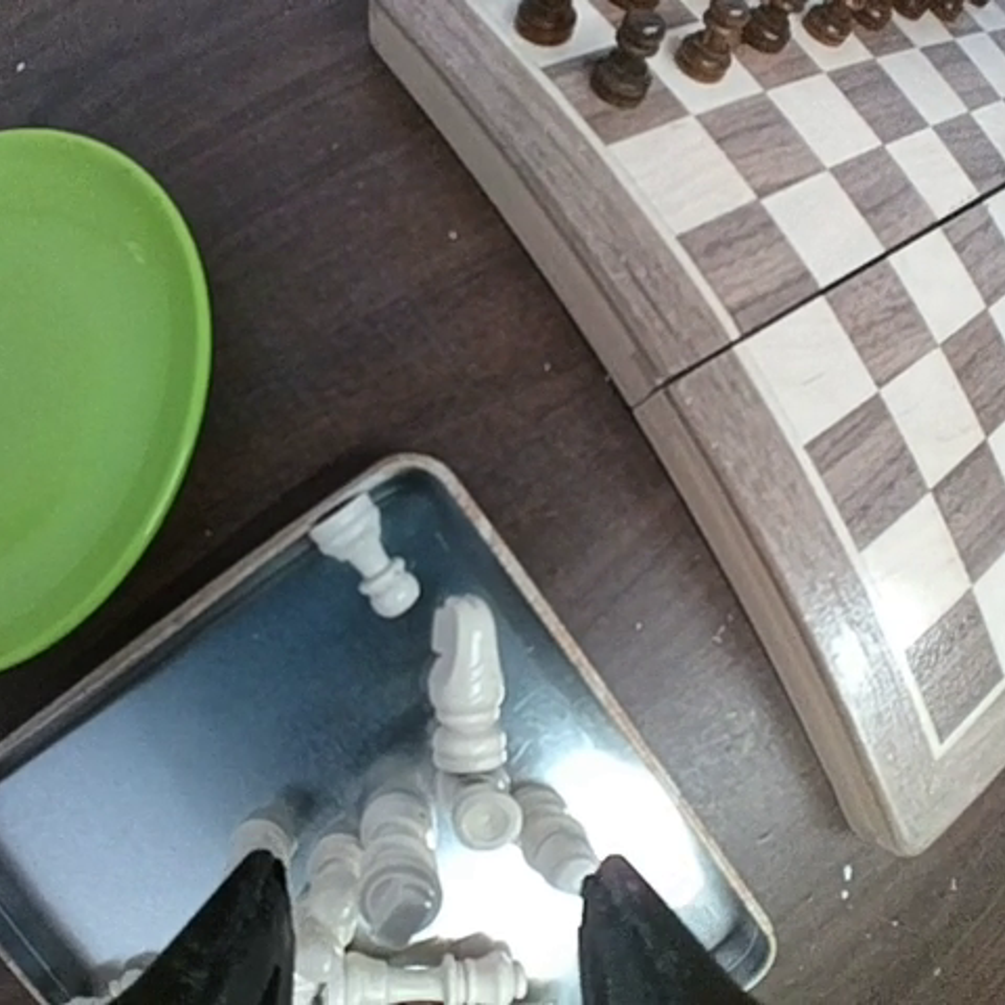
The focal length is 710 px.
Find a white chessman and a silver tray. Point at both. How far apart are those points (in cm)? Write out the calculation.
White chessman: at (348, 534), depth ≈ 15.1 cm
Silver tray: at (78, 842), depth ≈ 15.4 cm
Gap in the image plane ≈ 10.8 cm
Depth gap = 15.4 - 15.1 = 0.3 cm
Total distance = √(gap in the image plane² + depth gap²) = √(10.8² + 0.3²) = 10.8 cm
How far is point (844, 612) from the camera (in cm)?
14.7
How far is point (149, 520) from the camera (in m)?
0.146
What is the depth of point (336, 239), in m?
0.176
